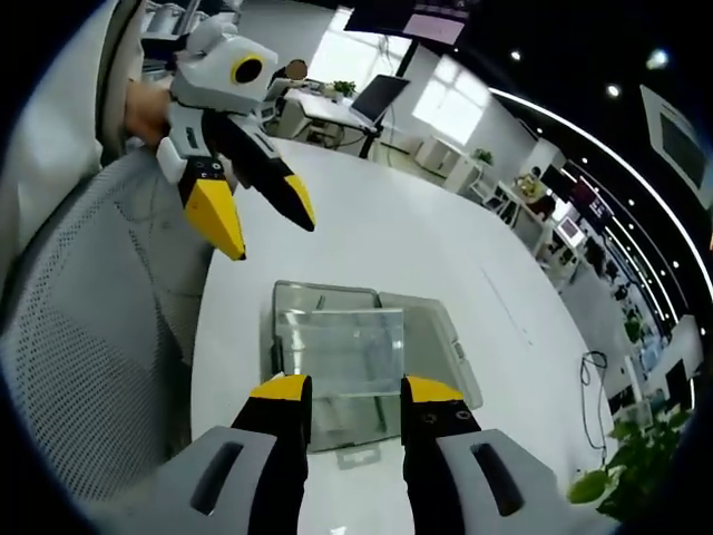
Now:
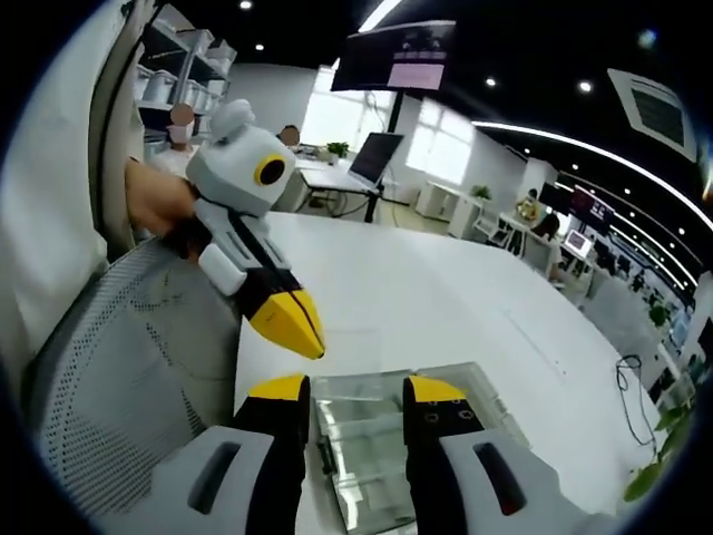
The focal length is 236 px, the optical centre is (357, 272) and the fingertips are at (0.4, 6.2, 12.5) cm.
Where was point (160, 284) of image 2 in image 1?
[147, 194]
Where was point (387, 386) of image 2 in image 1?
[348, 302]
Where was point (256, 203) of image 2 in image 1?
[233, 101]
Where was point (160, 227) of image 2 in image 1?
[151, 138]
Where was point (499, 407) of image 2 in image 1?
[458, 352]
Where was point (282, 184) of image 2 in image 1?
[261, 86]
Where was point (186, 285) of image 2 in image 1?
[171, 197]
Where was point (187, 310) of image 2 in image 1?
[168, 224]
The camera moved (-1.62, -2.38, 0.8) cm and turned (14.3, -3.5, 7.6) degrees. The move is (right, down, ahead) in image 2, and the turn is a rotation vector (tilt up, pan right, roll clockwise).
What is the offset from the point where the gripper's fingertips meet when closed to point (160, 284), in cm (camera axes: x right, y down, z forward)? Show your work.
Match in image 1: (147, 194)
Lens distortion: too large to triangulate
Depth by eye: about 17.1 cm
Right of the camera: about -19.2 cm
Down from the camera: about 1.2 cm
From the fingertips = (right, down, depth) - fingertips = (-19.2, 1.2, 17.1) - (0.4, 6.2, 12.5) = (-19.6, -5.0, 4.6) cm
If I closed now, would that point be between the fingertips? no
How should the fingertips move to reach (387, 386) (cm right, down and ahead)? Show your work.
Match in image 1: (348, 302)
Lens distortion: too large to triangulate
Depth by eye: about 24.2 cm
Right of the camera: about 3.4 cm
Down from the camera: about 12.8 cm
From the fingertips = (right, down, depth) - fingertips = (3.4, 12.8, 24.2) - (0.4, 6.2, 12.5) = (3.0, 6.6, 11.7) cm
If I closed now, would that point be between the fingertips? no
